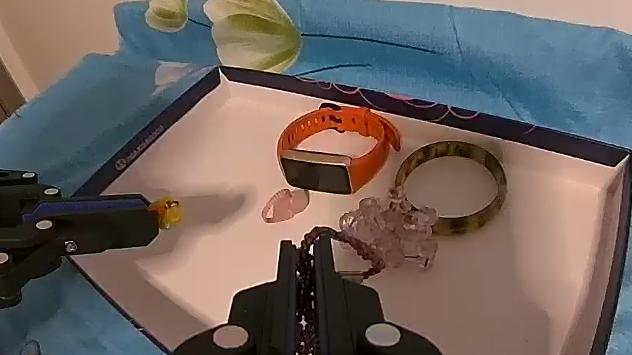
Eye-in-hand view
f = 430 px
In this image, which is closer: the watch located at (327, 172) or the shallow white box located at (530, 287)? Answer in JSON.
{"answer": "shallow white box"}
From this photo, how wide is the watch located at (327, 172)? Answer in inches. Answer in JSON.
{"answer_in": 2.7}
